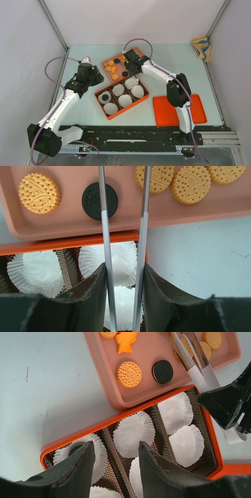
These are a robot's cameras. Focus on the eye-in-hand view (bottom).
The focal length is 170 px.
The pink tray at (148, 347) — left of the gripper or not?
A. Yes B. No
B
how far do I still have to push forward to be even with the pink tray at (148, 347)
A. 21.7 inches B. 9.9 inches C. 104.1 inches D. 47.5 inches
B
